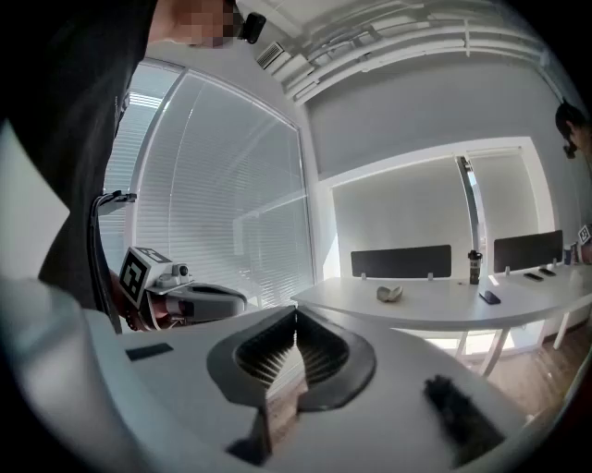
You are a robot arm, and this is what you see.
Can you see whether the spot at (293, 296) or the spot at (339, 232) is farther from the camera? The spot at (339, 232), it's more distant.
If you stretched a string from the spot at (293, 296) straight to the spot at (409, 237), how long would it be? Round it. Best guess: 4 feet.
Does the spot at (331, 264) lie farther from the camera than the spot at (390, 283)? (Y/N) Y
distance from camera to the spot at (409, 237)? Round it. The camera is 3 feet from the spot at (409, 237).
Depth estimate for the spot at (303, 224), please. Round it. Maybe 4 feet.
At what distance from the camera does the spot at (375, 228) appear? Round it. The depth is 4 feet.
